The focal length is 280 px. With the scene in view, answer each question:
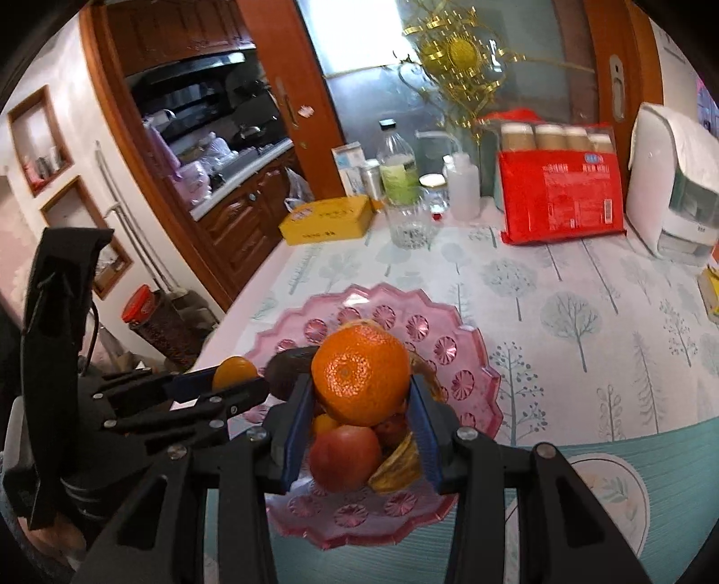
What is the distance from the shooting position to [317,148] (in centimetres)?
58.3

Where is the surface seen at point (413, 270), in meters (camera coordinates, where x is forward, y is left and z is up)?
(0.429, -0.084, 0.062)

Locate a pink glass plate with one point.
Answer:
[453,350]

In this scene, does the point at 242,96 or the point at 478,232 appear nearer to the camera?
the point at 478,232

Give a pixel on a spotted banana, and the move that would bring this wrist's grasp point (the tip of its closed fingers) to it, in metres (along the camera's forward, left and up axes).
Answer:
(400, 462), offset (0.064, -0.031, -0.085)

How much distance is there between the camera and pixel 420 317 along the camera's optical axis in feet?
0.972

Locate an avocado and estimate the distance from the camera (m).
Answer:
(288,364), 0.271 m

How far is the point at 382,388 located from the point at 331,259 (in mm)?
421

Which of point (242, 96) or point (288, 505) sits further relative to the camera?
point (242, 96)

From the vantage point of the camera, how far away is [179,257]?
1.068m

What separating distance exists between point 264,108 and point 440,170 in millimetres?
1762

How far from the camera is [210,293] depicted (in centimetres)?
120.3

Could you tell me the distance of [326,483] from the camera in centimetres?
19.1

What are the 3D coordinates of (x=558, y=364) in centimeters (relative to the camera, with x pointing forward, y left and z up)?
(25.9, -23.3, -6.5)

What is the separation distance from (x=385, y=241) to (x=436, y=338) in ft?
0.889

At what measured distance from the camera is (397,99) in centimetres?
46.6

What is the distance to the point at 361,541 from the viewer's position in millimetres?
146

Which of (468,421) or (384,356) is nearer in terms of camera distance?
(384,356)

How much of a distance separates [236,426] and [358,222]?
15.95 inches

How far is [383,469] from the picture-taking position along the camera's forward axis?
19.2 cm

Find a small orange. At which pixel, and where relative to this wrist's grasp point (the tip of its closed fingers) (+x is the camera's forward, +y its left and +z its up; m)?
(233, 371), offset (0.038, 0.087, -0.005)

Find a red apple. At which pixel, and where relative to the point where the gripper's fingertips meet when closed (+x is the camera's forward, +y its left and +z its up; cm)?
[343,456], offset (6.5, 1.5, -7.9)
